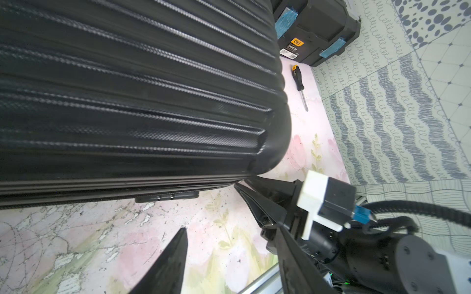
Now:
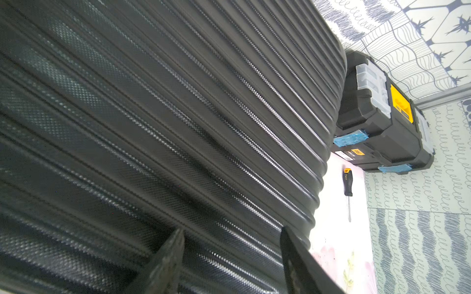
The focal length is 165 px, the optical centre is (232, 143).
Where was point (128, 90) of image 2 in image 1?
out of view
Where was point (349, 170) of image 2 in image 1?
[296, 66]
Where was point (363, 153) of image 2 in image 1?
[302, 42]
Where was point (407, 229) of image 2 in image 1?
[354, 100]
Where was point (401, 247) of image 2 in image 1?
[353, 117]
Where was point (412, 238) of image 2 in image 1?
[358, 105]
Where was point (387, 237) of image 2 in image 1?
[341, 115]
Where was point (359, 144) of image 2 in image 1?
[293, 28]
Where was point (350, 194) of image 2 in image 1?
[302, 87]
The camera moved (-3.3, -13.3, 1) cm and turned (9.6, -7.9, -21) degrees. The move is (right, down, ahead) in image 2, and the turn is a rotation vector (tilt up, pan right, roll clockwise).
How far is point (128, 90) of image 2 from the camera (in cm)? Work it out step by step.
Match in image 1: out of view, so can't triangulate
Depth by eye ≈ 9.3 cm
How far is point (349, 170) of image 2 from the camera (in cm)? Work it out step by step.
Match in image 1: (296, 66)
Lens distortion: small, but non-square pixels can throw off triangulation
Depth by eye ≈ 55.4 cm
